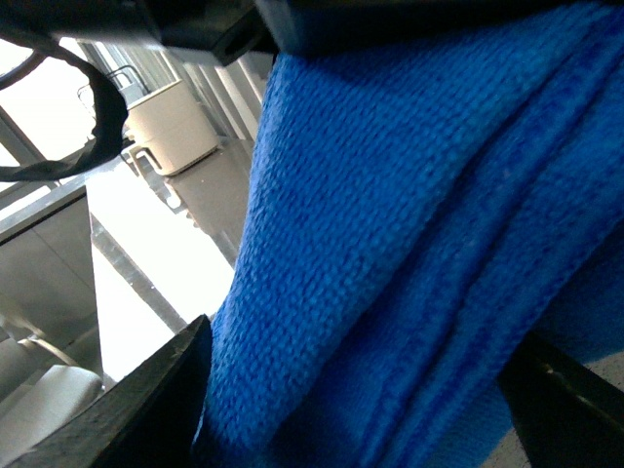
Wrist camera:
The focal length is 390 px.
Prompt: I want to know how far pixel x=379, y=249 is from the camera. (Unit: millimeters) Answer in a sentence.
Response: The depth of pixel x=379, y=249 is 68 mm.

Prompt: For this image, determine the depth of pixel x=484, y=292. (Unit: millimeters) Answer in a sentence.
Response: In camera coordinates, pixel x=484, y=292 has a depth of 71 mm.

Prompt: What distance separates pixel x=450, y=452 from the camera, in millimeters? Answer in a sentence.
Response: Pixel x=450, y=452 has a depth from the camera of 89 mm.

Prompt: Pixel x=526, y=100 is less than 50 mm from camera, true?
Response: No.

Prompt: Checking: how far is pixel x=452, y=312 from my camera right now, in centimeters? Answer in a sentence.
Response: Pixel x=452, y=312 lies at roughly 7.2 cm from the camera.

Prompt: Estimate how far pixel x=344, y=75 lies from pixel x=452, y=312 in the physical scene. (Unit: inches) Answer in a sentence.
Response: The actual distance between pixel x=452, y=312 and pixel x=344, y=75 is close to 1.9 in.

